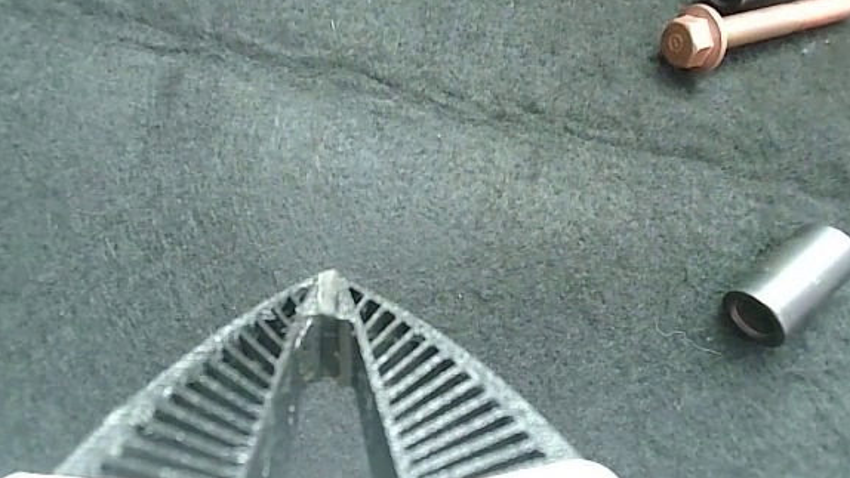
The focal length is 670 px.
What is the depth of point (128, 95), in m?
0.183
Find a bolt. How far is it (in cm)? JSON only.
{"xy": [742, 28], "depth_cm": 20.3}
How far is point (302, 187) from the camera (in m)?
0.178
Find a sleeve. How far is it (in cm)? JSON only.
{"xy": [790, 287], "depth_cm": 16.6}
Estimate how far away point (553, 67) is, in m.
0.202
